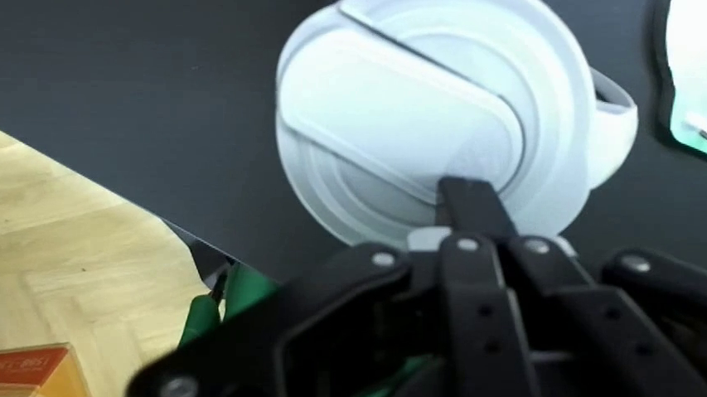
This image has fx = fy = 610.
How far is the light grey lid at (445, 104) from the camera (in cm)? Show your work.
Real span ≈ 8.6 cm
Edge pixels: (276, 118), (593, 92)
Span in pixels = √((593 - 276)² + (118 - 92)²) = 318 px
Depth = focal length × real span / span in pixels = 610 × 8.6 / 318 = 16.5 cm
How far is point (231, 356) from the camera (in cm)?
9.2
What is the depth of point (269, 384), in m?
0.09
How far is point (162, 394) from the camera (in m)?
0.08
